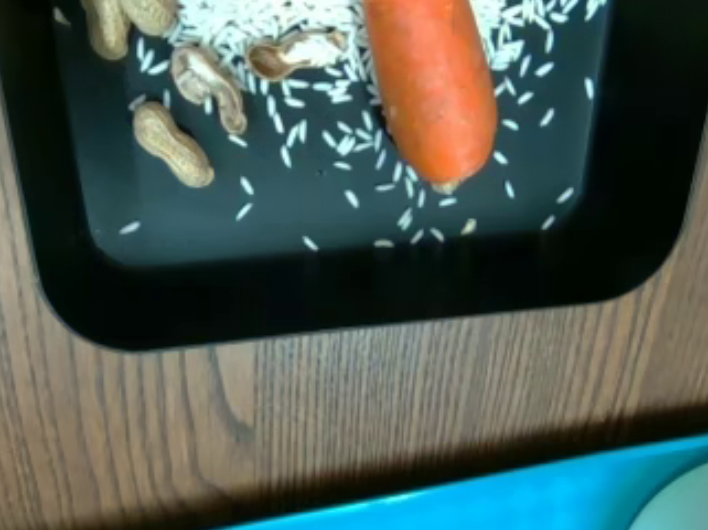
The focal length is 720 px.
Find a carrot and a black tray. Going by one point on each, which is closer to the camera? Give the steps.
Carrot: pixel (426, 45), depth ~ 18.7 cm
Black tray: pixel (210, 279), depth ~ 22.9 cm
Compare the depths: 18.7 < 22.9
Closer to the camera: carrot
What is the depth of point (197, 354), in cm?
24.7
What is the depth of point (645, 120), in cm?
21.7
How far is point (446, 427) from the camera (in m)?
0.282
